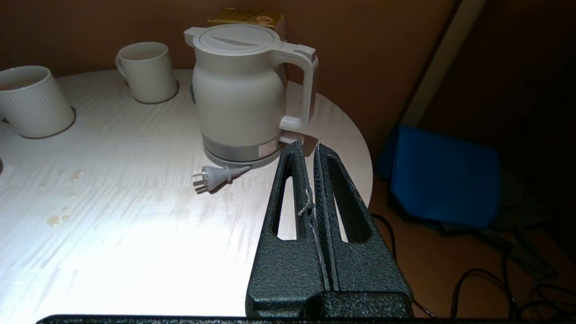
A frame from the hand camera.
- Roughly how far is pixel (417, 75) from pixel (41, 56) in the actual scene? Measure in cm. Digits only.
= 92.8
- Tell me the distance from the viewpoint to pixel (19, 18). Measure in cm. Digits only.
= 62.2
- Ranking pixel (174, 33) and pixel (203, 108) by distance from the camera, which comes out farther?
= pixel (174, 33)
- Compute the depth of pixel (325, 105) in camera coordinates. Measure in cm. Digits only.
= 61.7
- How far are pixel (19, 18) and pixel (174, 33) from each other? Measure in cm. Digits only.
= 31.9
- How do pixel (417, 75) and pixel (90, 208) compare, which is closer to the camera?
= pixel (90, 208)
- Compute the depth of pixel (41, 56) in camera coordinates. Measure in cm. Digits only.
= 68.1
